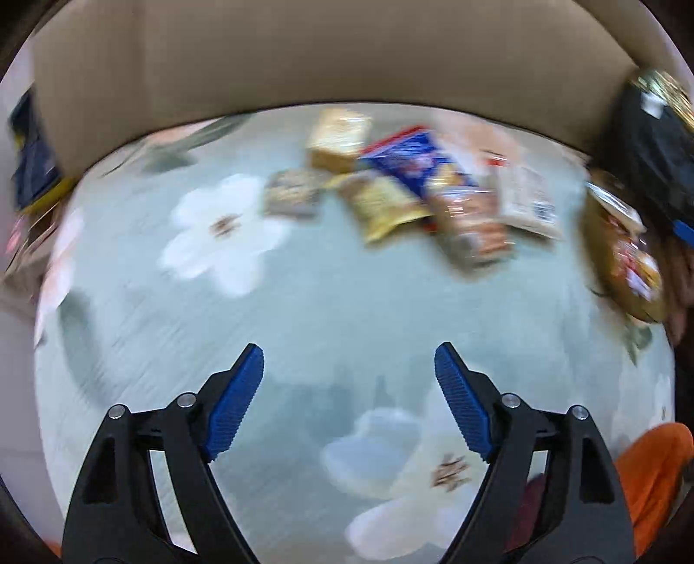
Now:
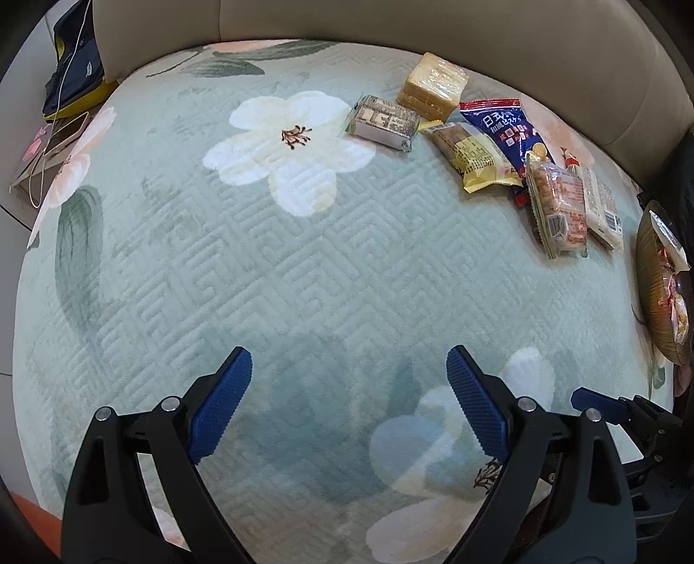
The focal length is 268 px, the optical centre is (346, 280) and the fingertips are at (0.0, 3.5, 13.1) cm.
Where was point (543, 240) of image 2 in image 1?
[459, 259]
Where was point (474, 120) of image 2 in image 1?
[377, 163]
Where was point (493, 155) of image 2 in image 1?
[394, 197]
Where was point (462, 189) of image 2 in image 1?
[370, 237]
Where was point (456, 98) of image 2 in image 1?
[359, 147]
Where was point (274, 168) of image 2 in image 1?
[214, 259]
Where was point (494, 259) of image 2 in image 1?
[408, 292]
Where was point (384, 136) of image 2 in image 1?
[295, 209]
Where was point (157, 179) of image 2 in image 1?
[129, 281]
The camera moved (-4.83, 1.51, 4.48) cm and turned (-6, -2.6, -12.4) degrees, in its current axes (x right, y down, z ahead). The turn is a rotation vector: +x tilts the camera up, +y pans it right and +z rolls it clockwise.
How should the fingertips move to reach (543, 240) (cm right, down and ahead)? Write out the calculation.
Same point in image 1: (459, 259)
Lens distortion: too large to triangulate
Depth by eye ~ 18.4 cm
Right of the camera ~ 17.1 cm
Down from the camera ~ -3.4 cm
From the fingertips = (right, down, depth) - fingertips = (17.1, -3.4, 18.4) - (0.0, 3.5, 13.1) = (17.1, -6.9, 5.3) cm
Between the fingers? no
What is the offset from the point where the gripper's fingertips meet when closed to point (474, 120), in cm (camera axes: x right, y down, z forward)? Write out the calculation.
Same point in image 1: (377, 163)
Lens distortion: too large to triangulate
Depth by eye ~ 20.1 cm
Right of the camera ~ 12.2 cm
Down from the camera ~ -15.3 cm
From the fingertips = (right, down, depth) - fingertips = (12.2, -15.3, 20.1) - (0.0, 3.5, 13.1) = (12.2, -18.8, 7.0) cm
Between the fingers? no
